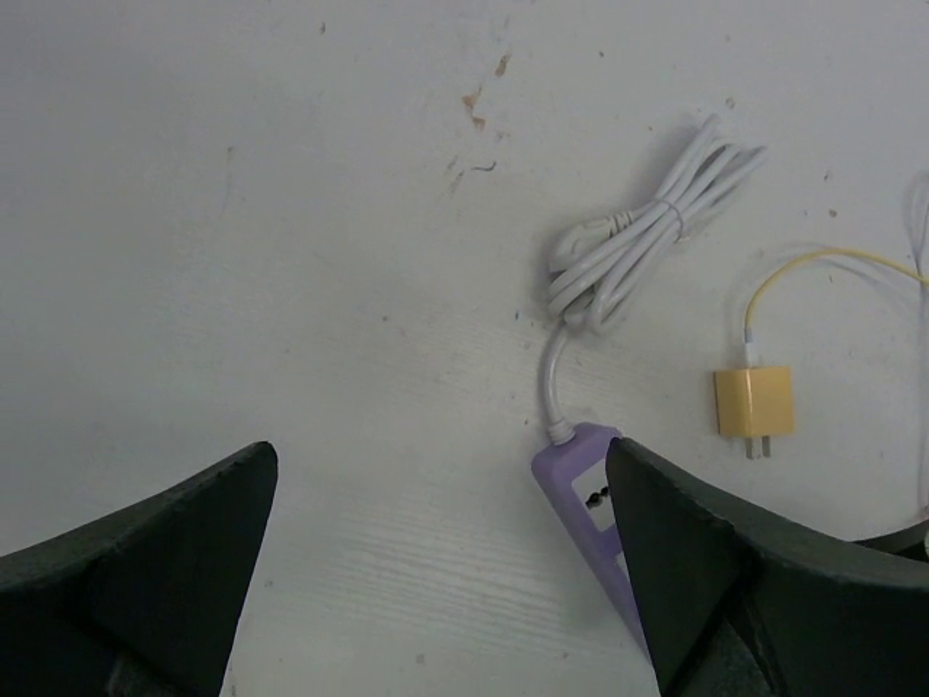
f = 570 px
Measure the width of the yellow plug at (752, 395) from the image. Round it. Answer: 4 cm.
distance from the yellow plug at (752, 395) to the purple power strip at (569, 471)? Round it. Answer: 13 cm.
